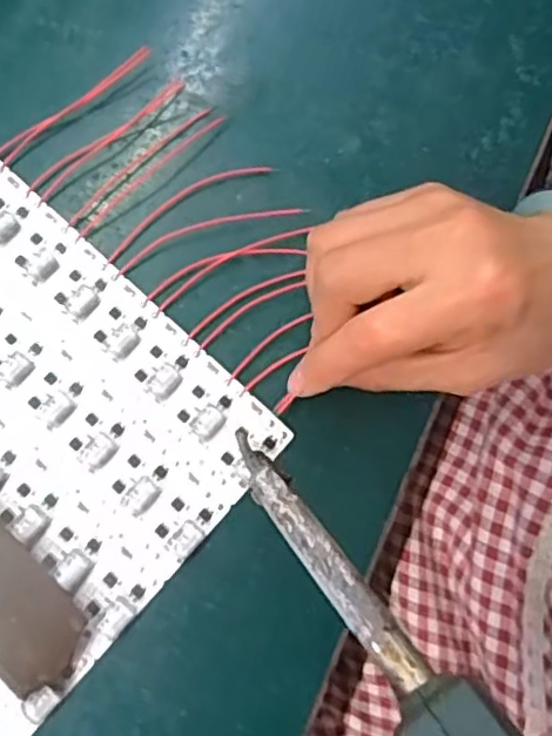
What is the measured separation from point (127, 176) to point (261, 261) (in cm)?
7.6

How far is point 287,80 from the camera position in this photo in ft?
1.106

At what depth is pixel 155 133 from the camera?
0.325 m

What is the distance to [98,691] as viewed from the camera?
0.287 meters

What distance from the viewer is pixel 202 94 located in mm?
329

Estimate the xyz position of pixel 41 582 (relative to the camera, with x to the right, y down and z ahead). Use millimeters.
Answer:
(-92, 80, 275)

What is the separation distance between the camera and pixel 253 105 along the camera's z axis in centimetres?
33.3

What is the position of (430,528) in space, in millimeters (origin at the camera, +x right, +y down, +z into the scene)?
(75, 78, 391)

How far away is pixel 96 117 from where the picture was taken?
1.055ft

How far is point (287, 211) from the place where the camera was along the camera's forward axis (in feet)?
1.053

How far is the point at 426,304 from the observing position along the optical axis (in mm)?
253

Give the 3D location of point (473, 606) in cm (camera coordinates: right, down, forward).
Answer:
(8.9, 10.7, 36.6)

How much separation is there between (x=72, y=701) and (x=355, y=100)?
0.291m

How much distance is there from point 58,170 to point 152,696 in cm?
22.8

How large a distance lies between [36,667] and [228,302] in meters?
0.162

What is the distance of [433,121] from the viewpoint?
342 mm

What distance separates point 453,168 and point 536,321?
10.9 centimetres
